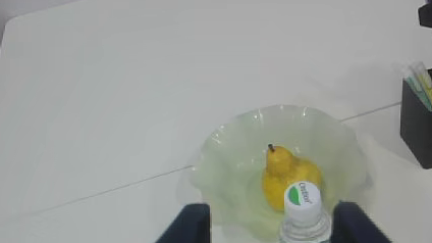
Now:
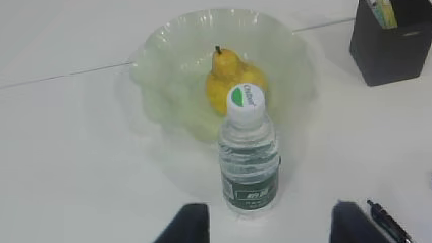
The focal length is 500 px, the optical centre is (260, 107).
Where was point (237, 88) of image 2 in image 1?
[293, 187]
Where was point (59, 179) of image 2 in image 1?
out of view
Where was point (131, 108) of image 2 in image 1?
hidden
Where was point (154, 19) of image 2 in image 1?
[208, 123]
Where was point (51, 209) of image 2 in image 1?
out of view
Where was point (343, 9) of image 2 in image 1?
[388, 95]
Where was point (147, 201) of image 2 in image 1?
out of view
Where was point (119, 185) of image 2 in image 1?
out of view
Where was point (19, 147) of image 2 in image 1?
out of view
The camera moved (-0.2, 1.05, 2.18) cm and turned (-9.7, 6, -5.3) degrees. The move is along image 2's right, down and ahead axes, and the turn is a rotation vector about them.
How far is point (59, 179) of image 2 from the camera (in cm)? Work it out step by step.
Same point in image 1: out of view, so can't triangulate
Estimated depth ≈ 56.9 cm
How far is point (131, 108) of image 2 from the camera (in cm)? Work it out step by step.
Same point in image 1: hidden, so can't triangulate
Estimated depth ≈ 63.2 cm
